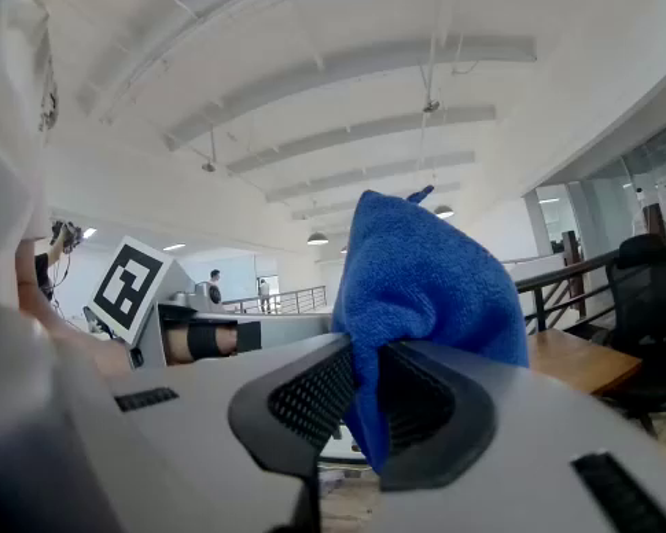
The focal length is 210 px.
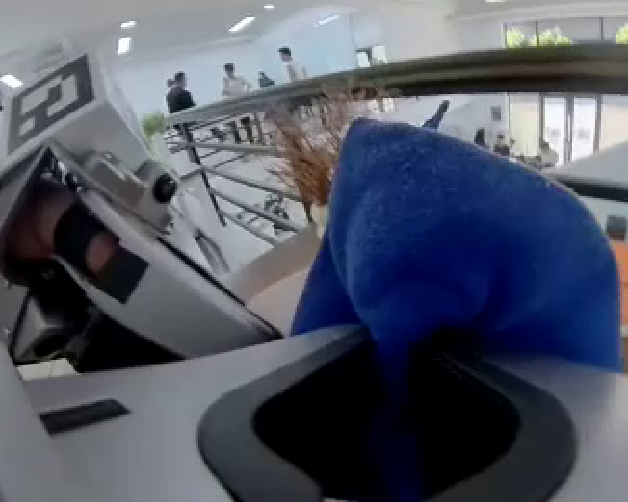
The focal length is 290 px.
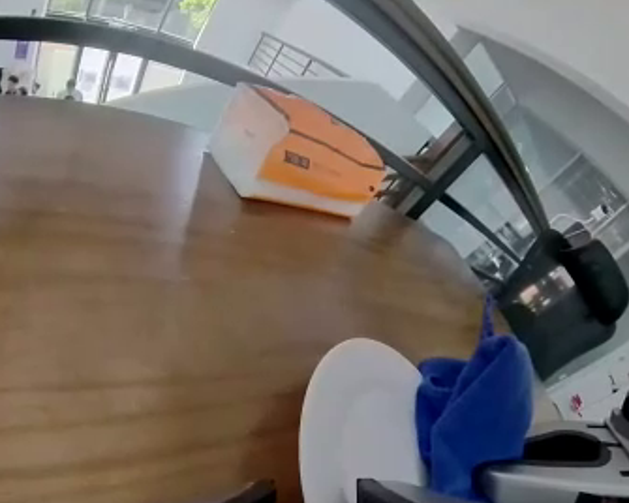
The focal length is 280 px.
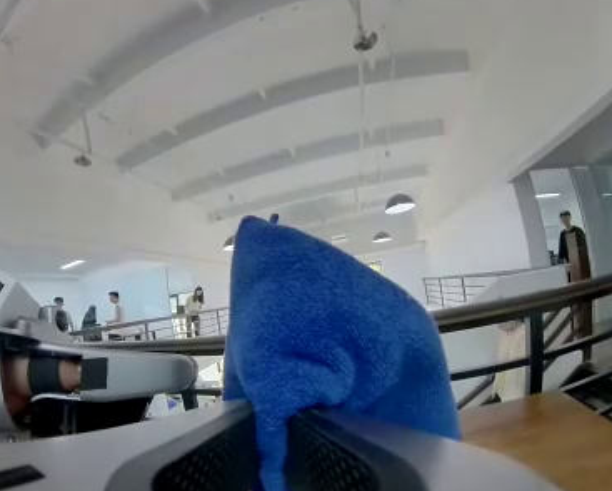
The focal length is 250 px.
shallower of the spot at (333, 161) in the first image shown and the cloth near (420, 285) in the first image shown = cloth near (420, 285) in the first image shown
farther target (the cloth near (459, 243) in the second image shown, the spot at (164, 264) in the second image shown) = spot at (164, 264) in the second image shown
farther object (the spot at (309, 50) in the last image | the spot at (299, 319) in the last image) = spot at (309, 50) in the last image
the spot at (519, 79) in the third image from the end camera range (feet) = 1
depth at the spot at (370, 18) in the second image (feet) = 16
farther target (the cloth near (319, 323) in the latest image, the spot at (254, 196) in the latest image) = spot at (254, 196) in the latest image
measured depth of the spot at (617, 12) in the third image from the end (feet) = 8
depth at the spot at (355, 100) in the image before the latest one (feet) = 7
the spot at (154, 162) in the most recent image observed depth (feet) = 13
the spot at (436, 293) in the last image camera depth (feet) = 21
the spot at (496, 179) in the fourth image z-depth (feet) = 11
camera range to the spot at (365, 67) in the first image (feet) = 6
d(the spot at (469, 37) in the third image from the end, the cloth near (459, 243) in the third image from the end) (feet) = 29
